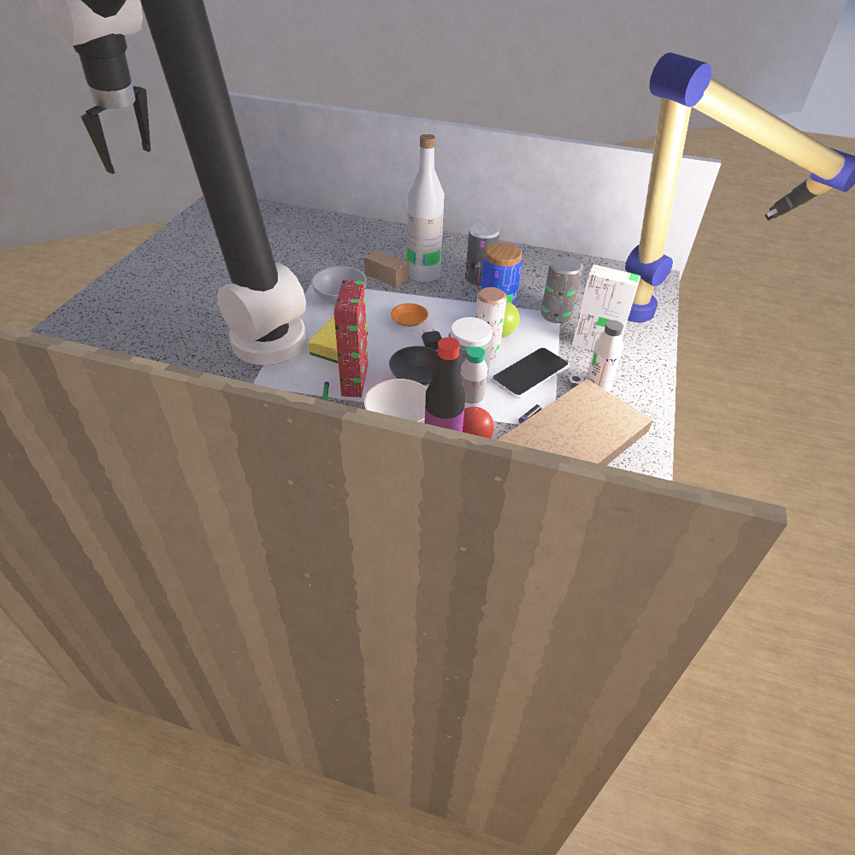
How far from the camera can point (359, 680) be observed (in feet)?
3.475

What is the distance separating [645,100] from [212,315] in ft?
13.227

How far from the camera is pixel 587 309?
47.68 inches

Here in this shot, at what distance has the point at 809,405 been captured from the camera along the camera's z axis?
2.501m

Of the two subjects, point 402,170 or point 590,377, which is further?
point 402,170

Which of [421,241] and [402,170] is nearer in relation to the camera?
[421,241]

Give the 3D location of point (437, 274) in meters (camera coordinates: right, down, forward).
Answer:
(0.022, -0.343, 1.434)

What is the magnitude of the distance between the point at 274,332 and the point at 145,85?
8.240 ft

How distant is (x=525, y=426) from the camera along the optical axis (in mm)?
1065

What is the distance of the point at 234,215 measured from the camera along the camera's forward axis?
1047 mm

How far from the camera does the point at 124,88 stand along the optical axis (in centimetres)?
111.9

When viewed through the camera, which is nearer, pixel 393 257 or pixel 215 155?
pixel 215 155

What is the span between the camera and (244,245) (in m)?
1.078

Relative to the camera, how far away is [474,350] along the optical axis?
107.2 centimetres

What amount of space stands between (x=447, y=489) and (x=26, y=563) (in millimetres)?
903

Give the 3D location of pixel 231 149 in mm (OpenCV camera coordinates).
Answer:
(-307, -435, 997)

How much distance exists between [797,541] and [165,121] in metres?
3.267
